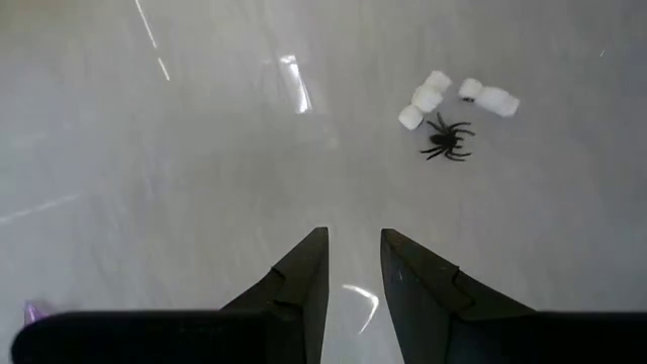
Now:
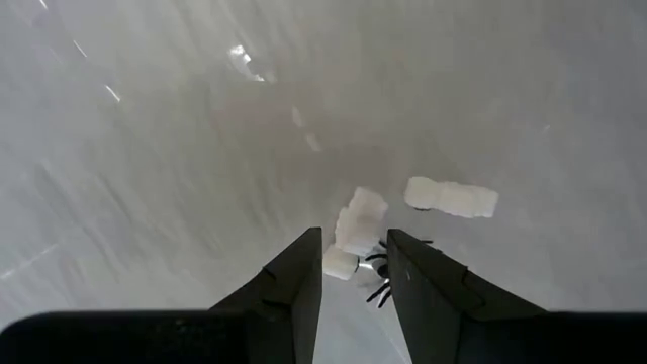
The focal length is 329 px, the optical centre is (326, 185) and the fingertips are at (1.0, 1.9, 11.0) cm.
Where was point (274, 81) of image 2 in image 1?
out of view
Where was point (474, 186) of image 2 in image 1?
[505, 92]
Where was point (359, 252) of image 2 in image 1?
[427, 107]
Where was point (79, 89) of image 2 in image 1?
out of view
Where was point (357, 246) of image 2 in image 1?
[426, 101]
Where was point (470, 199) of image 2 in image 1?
[502, 97]
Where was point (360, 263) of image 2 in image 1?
[424, 120]
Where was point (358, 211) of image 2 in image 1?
[432, 80]
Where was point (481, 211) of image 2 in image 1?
[508, 109]
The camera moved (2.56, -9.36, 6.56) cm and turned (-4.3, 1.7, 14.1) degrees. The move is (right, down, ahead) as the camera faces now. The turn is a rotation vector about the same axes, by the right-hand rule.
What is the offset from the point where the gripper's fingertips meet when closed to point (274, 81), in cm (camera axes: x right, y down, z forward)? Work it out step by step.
In image 1: out of view, so can't triangulate
Depth by eye ≈ 11.2 cm
Right of the camera = (x − centre x) × depth / focal length = (274 − 326) × 11.2 / 329 = -1.8 cm
Down from the camera = (y − centre y) × depth / focal length = (81 − 185) × 11.2 / 329 = -3.5 cm
From the fingertips = (right, down, depth) − fingertips = (-1.8, -3.5, 11.2) − (1.0, 1.9, 11.0) = (-2.8, -5.4, 0.2) cm
Between the fingers? no
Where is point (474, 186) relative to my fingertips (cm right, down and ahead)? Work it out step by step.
In image 1: (505, 92)
Lens distortion: small
Corrected for the turn = (505, 92) rotated by (4.3, -1.7, -14.1) degrees = (466, 26)
Shift in y = 26 − 186 = -160 px
Pixels from centre = 26 − 185 = -159 px
Depth = (focal length × move down − pixels from centre × move ahead) / shift = (329 × (-9.36) − (-159) × 6.56) / (-160) = (-3079.44 − (-1043.04)) / (-160) = -2036.4 / (-160) = 12.7 cm
Right of the camera = (x − centre x) × depth / focal length = (474 − 326) × 12.7 / 329 = 5.7 cm
Down from the camera = (y − centre y) × depth / focal length = (186 − 185) × 12.7 / 329 = 0.0 cm
From the fingertips = (right, down, depth) − fingertips = (5.7, 0.0, 12.7) − (1.0, 1.9, 11.0) = (4.7, -1.9, 1.7) cm
Between the fingers? no
